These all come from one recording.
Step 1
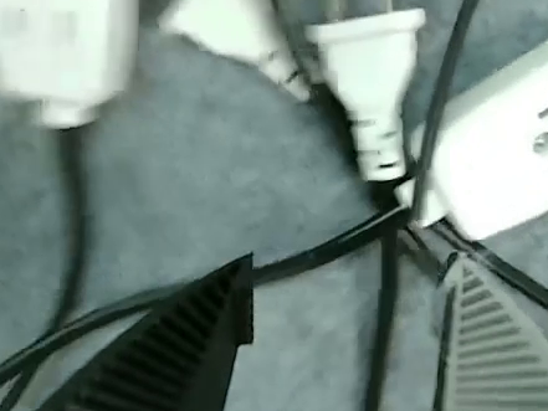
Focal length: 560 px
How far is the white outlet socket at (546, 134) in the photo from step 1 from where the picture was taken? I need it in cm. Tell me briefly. About 12.0cm from the camera.
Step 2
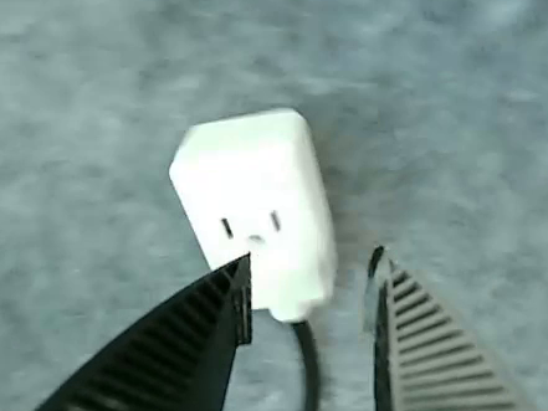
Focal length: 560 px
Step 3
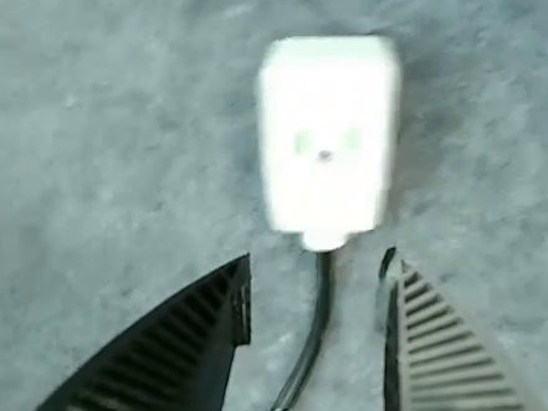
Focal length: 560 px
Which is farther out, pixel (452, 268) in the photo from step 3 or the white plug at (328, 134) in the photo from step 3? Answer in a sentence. It would be pixel (452, 268) in the photo from step 3.
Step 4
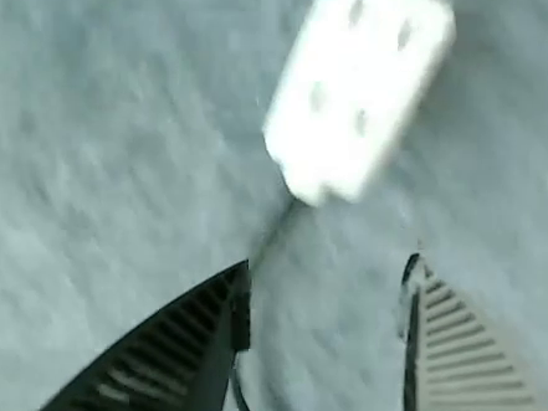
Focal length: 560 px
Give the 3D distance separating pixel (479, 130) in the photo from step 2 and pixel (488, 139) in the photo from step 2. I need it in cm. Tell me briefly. Straight line: 0.3cm.
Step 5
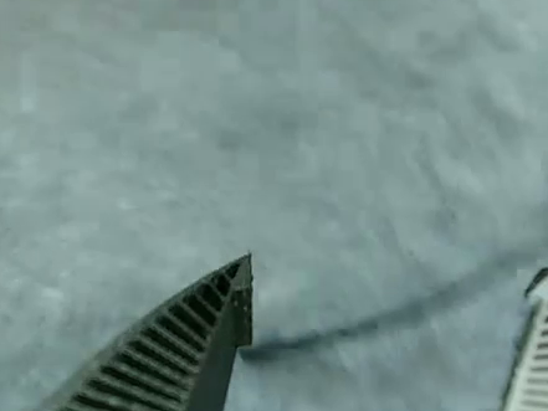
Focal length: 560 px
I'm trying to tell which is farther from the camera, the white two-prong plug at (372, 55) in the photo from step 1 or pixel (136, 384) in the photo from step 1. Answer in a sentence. That would be the white two-prong plug at (372, 55) in the photo from step 1.
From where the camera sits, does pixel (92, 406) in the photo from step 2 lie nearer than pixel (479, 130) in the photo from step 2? yes
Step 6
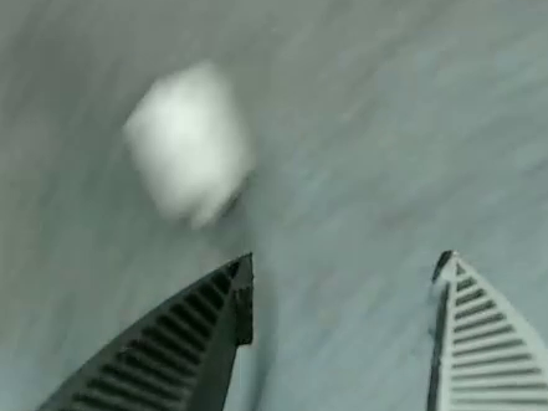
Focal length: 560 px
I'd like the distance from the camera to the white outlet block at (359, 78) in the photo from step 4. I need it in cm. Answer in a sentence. The camera is 13.1cm from the white outlet block at (359, 78) in the photo from step 4.
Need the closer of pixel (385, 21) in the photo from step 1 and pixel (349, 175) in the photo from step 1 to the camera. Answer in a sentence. Pixel (385, 21) in the photo from step 1 is closer.
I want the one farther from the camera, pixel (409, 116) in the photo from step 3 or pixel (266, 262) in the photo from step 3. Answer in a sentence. It's pixel (266, 262) in the photo from step 3.
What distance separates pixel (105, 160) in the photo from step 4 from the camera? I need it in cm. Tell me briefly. 17.1cm from the camera.
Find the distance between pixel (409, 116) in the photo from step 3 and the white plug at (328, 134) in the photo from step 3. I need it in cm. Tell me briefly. Looks like 3.3cm.
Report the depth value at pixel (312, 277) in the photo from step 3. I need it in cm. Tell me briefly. Roughly 17.6cm.
